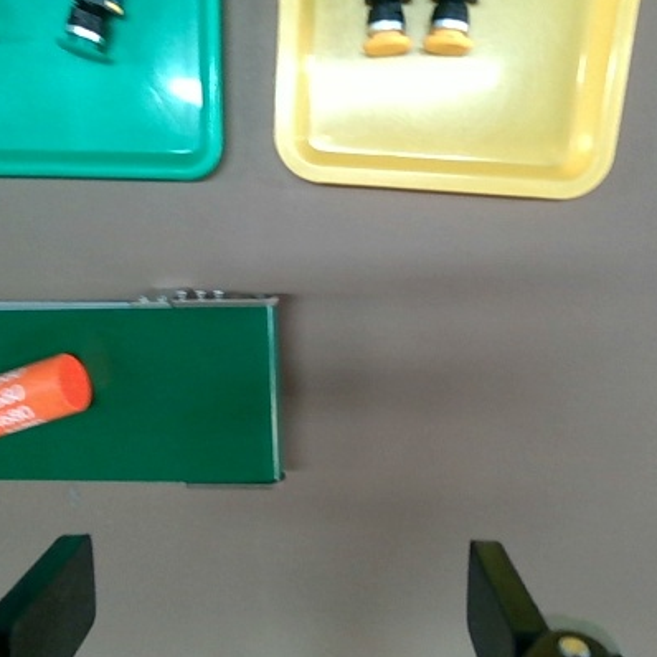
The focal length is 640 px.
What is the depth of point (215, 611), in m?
0.640
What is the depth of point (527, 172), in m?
0.523
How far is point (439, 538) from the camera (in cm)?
60.9
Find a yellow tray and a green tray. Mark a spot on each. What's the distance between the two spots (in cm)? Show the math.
Yellow tray: at (458, 131), depth ≈ 52.4 cm
Green tray: at (45, 114), depth ≈ 53.4 cm
Offset in the image plane ≈ 34.5 cm
Depth offset = 53.4 − 52.4 = 1.0 cm
Distance = √(offset in the image plane² + depth offset²) = √(34.5² + 1.0²) = 34.5 cm
